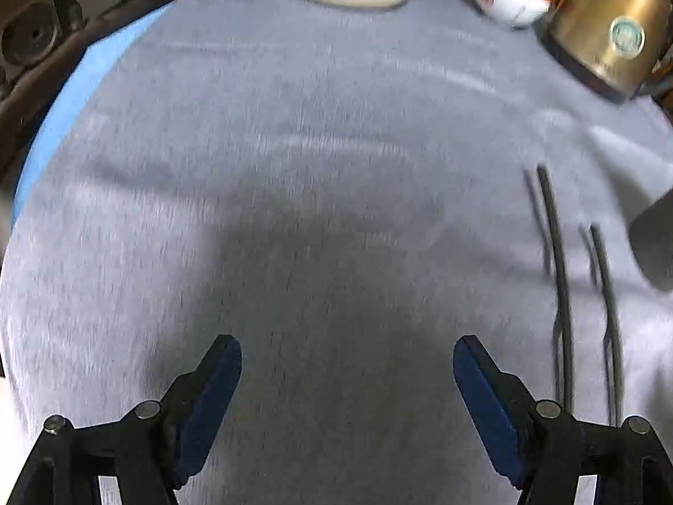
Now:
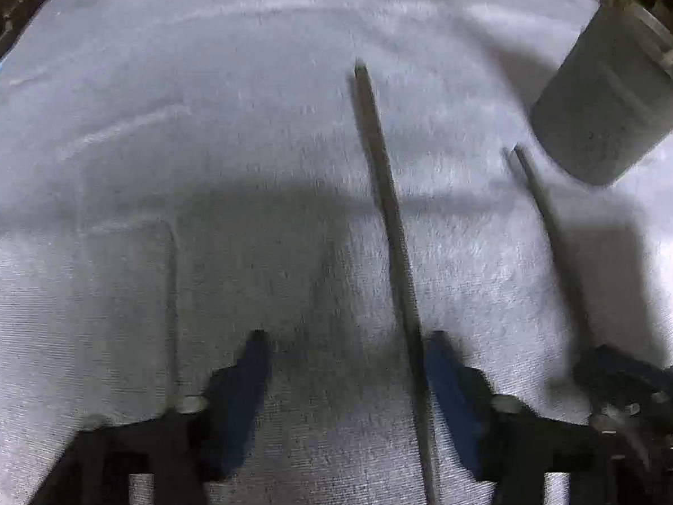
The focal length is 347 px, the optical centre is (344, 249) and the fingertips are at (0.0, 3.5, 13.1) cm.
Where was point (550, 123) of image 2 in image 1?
[647, 242]
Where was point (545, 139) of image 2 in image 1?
[639, 251]
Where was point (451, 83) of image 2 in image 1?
[584, 193]
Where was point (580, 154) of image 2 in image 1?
[662, 268]
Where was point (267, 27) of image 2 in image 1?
[460, 103]
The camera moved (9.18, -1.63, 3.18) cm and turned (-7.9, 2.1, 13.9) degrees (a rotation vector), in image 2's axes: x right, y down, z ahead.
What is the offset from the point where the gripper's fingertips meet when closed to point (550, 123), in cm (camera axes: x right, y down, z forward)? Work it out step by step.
In image 1: (647, 242)
Lens distortion: too large to triangulate
Estimated depth ≈ 14.3 cm
Right of the camera ≈ 10.4 cm
Down from the camera ≈ -6.3 cm
Offset = (right, down, depth) - fingertips = (10.4, -6.3, 14.3) - (0.0, 3.5, 13.1) = (10.4, -9.8, 1.2) cm
Is that point where the fingertips would close? no
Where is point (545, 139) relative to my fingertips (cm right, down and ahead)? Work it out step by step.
In image 1: (639, 251)
Lens distortion: too large to triangulate
Estimated depth ≈ 15.2 cm
Right of the camera ≈ 10.5 cm
Down from the camera ≈ -5.8 cm
Offset = (right, down, depth) - fingertips = (10.5, -5.8, 15.2) - (0.0, 3.5, 13.1) = (10.5, -9.3, 2.1) cm
Is that point where the fingertips would close? no
